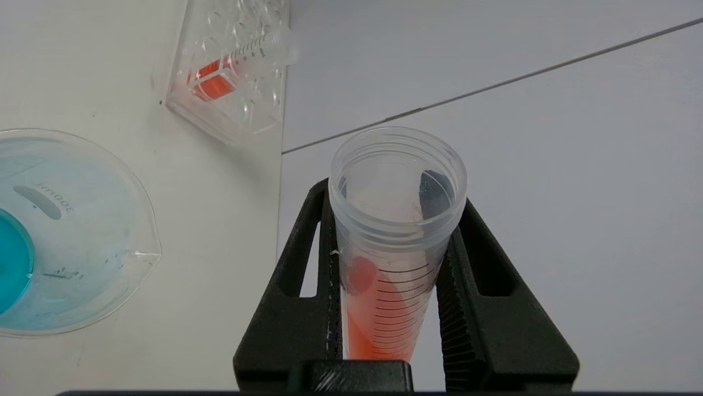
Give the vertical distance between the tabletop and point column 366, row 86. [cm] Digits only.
12.9
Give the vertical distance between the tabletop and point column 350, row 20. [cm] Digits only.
10.9
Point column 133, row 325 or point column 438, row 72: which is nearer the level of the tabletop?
point column 133, row 325
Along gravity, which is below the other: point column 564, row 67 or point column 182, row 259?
point column 182, row 259
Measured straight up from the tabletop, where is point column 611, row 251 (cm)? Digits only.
33.0
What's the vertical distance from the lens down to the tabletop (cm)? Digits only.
26.0
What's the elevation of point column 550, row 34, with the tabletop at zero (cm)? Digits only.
34.3
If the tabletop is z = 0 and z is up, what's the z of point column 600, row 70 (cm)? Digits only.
37.0
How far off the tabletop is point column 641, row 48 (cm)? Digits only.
40.6
